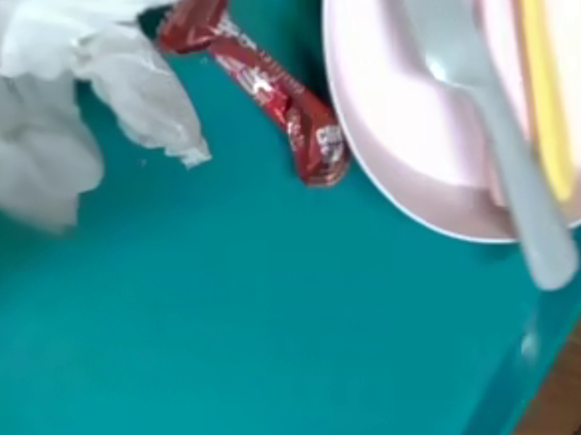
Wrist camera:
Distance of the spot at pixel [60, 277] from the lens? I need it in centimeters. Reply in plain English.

The spot at pixel [60, 277] appears at a camera distance of 22 cm.

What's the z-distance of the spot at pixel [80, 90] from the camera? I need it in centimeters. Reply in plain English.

The range from the camera to the spot at pixel [80, 90] is 20 cm.

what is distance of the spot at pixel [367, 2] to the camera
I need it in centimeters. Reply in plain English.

The camera sees the spot at pixel [367, 2] at a depth of 21 cm.

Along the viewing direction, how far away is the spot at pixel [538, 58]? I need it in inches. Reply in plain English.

Along the camera's viewing axis, the spot at pixel [538, 58] is 9 in out.

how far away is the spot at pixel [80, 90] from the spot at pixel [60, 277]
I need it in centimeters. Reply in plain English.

Going straight from the spot at pixel [60, 277] to the spot at pixel [80, 90] covers 7 cm.

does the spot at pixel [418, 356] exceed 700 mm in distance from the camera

No.

